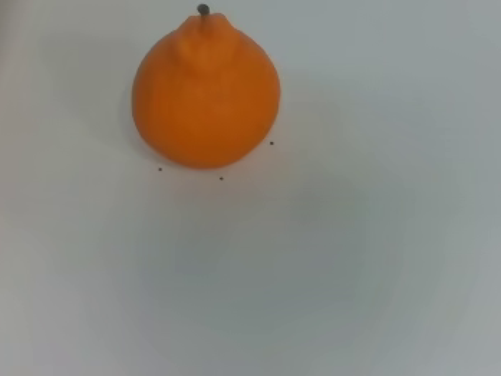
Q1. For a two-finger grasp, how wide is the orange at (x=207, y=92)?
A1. Around 0.077 meters across.

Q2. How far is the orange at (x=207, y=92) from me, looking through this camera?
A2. Roughly 0.450 meters from the viewpoint.

